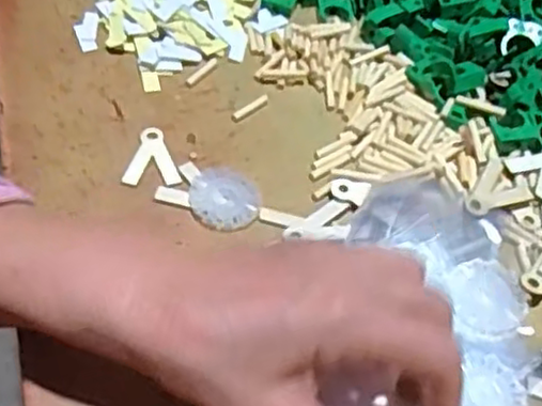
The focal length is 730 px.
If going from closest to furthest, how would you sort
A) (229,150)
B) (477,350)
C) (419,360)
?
(419,360) → (477,350) → (229,150)

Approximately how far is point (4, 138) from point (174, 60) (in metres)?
0.119

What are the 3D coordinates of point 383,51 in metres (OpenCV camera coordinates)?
(0.076, -0.103, 0.495)

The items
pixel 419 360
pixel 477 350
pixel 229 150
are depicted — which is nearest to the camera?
pixel 419 360

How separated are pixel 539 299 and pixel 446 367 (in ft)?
0.426

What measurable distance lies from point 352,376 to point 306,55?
0.228 meters

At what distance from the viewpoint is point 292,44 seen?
489 mm

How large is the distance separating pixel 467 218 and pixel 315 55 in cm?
15.2

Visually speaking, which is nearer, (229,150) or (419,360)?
(419,360)

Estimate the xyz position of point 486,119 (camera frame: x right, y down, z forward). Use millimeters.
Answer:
(134, -53, 458)

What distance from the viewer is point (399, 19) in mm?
501

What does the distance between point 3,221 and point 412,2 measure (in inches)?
12.91

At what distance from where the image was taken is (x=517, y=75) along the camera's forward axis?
1.533 ft

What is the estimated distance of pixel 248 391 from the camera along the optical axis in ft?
0.897

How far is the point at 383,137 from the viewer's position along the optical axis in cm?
44.5

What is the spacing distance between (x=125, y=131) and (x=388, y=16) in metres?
0.201

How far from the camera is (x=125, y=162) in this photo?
0.413m

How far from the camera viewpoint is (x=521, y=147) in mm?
450

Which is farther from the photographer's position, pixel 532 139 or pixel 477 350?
pixel 532 139

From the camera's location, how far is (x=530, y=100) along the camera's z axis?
0.462 meters

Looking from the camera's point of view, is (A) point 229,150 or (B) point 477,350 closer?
(B) point 477,350

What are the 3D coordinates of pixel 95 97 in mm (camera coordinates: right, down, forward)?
(-108, -65, 445)

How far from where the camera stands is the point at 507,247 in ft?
1.332
